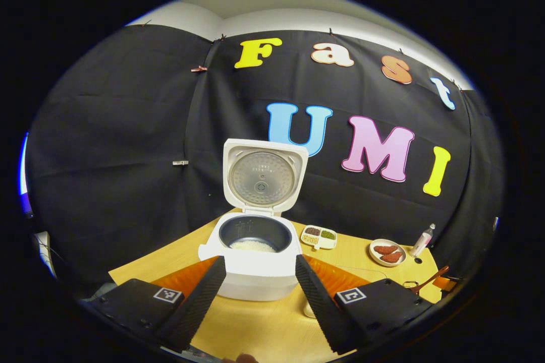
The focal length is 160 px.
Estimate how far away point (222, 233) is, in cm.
42.5
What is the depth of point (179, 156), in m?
0.90
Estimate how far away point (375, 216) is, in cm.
63.5
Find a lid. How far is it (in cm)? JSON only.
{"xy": [263, 164], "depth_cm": 45.7}
